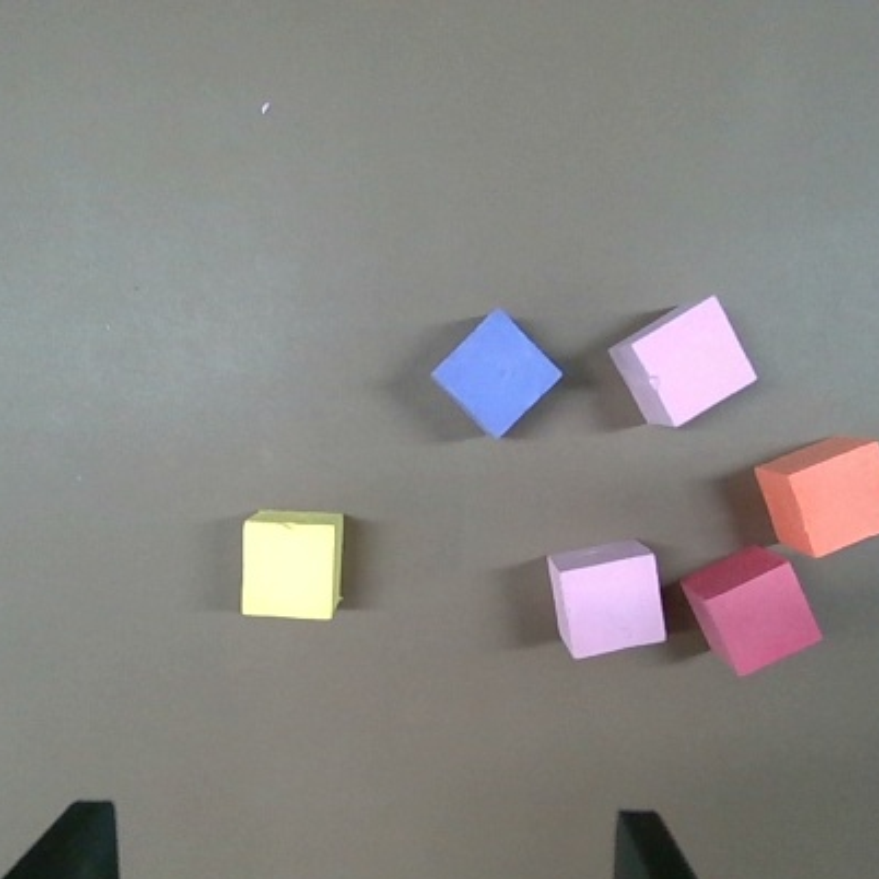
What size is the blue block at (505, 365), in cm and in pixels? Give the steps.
True span ~ 6.0 cm
Edge pixels: (463, 408), (531, 340)
Apparent span = sqrt((531 - 463)**2 + (408 - 340)**2) = 96 px
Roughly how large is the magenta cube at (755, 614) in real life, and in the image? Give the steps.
True span ~ 7.7 cm
Edge pixels: (727, 557), (777, 659)
Apparent span = sqrt((777 - 727)**2 + (659 - 557)**2) = 114 px
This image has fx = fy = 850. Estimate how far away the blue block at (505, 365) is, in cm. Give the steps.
Distance = focal length * true span / apparent span = 850 * 6.0 / 96 = 53.1 cm
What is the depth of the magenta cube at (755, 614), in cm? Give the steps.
Distance = focal length * true span / apparent span = 850 * 7.7 / 114 = 57.4 cm
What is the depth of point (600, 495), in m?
0.603
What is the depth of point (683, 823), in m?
0.641
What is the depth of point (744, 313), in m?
0.584
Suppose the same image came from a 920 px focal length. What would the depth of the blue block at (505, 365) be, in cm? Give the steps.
Distance = focal length * true span / apparent span = 920 * 6.0 / 96 = 57.5 cm
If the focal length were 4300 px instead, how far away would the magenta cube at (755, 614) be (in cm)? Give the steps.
Distance = focal length * true span / apparent span = 4300 * 7.7 / 114 = 290.4 cm
